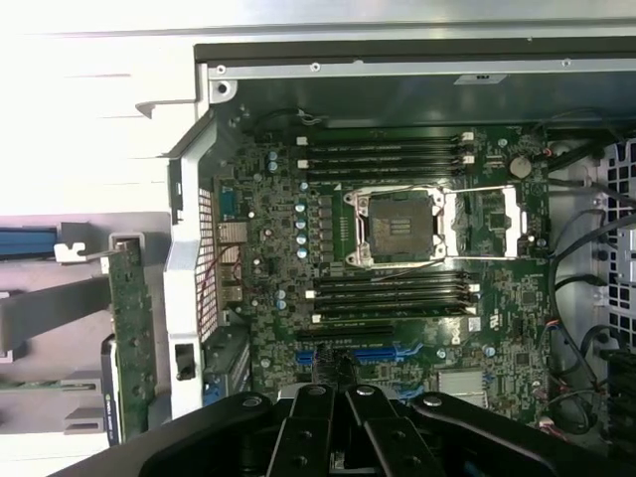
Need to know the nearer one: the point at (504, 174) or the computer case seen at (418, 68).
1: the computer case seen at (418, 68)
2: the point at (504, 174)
1
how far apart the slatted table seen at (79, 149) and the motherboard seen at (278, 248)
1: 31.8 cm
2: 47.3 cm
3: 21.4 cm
3
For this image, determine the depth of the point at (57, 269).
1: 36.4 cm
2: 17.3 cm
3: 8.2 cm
1
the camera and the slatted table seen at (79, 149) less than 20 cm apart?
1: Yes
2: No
2
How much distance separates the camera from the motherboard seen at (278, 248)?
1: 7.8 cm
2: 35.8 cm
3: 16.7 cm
2
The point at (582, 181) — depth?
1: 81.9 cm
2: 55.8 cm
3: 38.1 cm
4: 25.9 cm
3
